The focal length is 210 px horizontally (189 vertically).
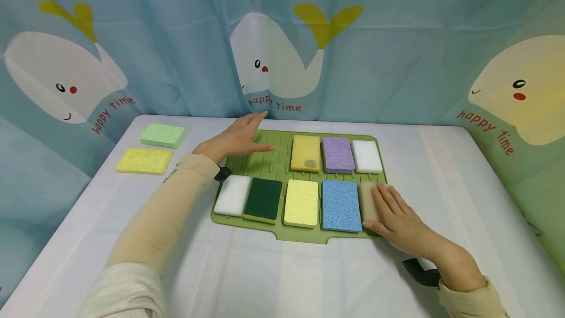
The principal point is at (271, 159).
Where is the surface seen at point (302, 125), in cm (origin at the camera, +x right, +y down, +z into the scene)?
(9.0, -11.0, 61.7)

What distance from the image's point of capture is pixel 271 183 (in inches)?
18.50

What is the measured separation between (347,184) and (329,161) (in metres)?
0.074

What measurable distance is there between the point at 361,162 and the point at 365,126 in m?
0.172

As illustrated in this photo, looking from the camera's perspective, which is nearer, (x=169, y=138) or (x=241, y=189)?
(x=241, y=189)

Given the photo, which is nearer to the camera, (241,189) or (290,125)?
(241,189)

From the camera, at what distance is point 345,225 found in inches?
16.54

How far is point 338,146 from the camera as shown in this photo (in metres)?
0.533

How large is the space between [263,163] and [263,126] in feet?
0.439

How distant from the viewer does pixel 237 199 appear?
454 millimetres

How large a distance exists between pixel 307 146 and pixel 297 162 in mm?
61

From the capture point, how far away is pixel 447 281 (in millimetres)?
305

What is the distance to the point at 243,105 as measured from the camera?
25.67 inches

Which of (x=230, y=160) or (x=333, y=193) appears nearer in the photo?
(x=333, y=193)

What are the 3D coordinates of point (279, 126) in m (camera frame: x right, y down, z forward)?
(0.021, -0.103, 0.608)

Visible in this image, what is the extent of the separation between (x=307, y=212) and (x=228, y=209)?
167mm

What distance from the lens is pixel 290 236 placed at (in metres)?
0.432

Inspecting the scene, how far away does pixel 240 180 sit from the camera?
0.479 metres

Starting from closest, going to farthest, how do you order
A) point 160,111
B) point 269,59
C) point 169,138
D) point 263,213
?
1. point 263,213
2. point 269,59
3. point 169,138
4. point 160,111

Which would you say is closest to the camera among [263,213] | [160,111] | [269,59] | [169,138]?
[263,213]

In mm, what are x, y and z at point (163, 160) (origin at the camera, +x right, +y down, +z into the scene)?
(-281, 7, 544)

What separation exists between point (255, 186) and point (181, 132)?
29.5 cm

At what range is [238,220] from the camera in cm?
45.3
